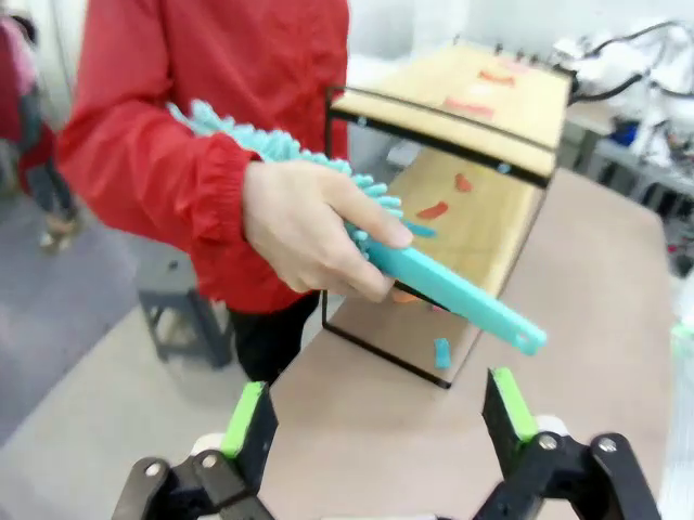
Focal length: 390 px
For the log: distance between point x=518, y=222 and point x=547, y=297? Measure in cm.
Close to 20.4 cm.
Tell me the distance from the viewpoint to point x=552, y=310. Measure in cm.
Point x=552, y=310 sits about 62.8 cm away.
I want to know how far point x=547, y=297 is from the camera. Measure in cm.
64.9 cm, roughly.
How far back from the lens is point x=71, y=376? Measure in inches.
About 53.5 in.
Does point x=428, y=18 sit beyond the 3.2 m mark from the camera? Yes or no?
No.
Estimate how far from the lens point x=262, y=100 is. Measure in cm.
Roughly 51.1 cm from the viewpoint.
